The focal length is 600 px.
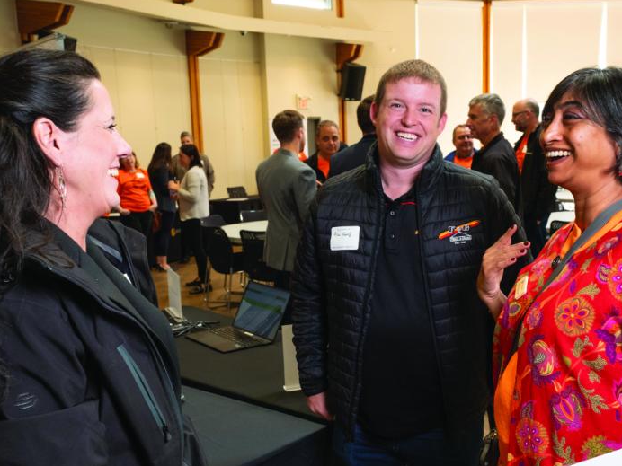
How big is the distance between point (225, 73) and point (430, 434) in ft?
31.5

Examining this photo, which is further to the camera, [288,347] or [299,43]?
[299,43]

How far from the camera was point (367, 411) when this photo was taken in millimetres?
1740

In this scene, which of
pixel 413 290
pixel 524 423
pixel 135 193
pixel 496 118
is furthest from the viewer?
pixel 135 193

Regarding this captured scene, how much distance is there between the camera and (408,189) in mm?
1771

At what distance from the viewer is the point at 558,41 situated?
12.9 metres

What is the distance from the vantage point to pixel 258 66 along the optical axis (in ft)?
36.2

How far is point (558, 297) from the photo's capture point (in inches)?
46.6

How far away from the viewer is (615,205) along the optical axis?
3.99ft

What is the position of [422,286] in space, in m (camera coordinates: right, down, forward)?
(0.32, 0.15, 1.70)

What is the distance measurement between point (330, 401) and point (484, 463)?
488 mm

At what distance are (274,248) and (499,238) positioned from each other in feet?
9.16

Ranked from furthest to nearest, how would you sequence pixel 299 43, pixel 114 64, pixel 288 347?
1. pixel 299 43
2. pixel 114 64
3. pixel 288 347

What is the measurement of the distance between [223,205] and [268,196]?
17.2ft

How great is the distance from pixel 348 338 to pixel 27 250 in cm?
102

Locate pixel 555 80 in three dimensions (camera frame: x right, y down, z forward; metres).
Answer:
(5.24, -3.27, 12.79)

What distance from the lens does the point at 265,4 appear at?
1054 cm

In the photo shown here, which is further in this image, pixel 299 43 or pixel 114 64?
pixel 299 43

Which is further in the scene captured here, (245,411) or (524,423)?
(245,411)

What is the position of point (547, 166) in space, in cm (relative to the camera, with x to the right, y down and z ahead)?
(55, -15, 138)

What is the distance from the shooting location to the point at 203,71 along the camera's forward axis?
33.4 feet

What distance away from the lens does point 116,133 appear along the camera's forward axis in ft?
3.69

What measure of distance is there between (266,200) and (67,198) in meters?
3.27
